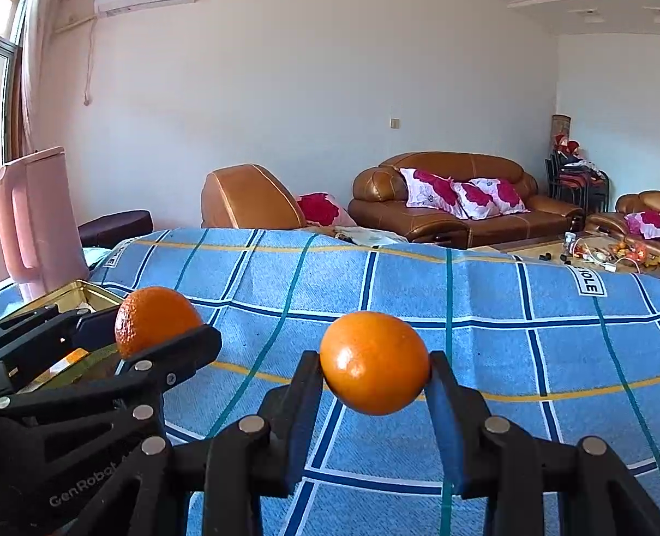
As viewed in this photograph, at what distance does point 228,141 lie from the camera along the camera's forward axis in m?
2.298

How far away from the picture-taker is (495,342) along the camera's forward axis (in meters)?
0.256

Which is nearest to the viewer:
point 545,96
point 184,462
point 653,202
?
point 184,462

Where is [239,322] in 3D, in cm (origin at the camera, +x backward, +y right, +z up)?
(-32.1, -9.1, -5.3)

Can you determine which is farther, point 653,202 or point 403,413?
point 653,202

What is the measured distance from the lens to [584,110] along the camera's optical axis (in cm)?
289.3

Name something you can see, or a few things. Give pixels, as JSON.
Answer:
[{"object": "pink jug", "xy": [37, 221]}]

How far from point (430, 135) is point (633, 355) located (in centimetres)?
302.3

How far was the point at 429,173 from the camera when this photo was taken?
7.887ft

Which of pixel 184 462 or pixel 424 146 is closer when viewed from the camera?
pixel 184 462

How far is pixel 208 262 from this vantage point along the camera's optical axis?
393mm

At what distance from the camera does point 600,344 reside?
21.9 cm

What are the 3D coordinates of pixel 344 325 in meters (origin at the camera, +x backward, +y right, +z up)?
(-0.111, 0.005, -0.019)

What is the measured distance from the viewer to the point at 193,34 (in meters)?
1.883

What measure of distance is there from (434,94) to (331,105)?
3.375 feet

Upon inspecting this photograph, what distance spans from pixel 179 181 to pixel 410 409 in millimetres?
2484

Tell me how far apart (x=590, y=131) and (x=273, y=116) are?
363.2 centimetres

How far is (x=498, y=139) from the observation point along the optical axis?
309.7 cm
